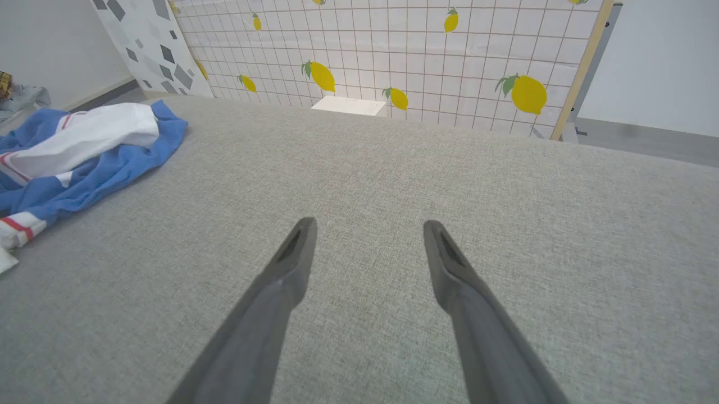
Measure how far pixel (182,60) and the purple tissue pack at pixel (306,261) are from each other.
No purple tissue pack in view, so I can't say.
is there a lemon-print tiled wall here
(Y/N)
Y.
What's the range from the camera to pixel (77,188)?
Around 232 mm.
